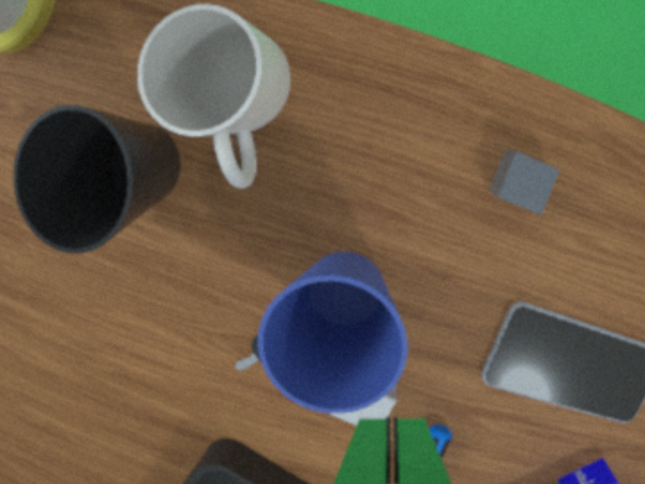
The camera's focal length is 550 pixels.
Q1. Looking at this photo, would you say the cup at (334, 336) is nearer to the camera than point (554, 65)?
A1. Yes.

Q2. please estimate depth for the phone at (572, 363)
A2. Approx. 39.7 centimeters.

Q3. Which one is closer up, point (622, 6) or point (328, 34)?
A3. Point (328, 34).

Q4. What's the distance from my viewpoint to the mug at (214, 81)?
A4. Approx. 38.7 centimeters.

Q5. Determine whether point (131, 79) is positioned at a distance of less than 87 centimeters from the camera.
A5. Yes.

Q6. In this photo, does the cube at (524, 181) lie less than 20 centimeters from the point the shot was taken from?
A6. No.

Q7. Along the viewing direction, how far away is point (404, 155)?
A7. Approx. 38.7 centimeters.

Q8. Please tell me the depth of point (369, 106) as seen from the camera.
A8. Approx. 38.2 centimeters.

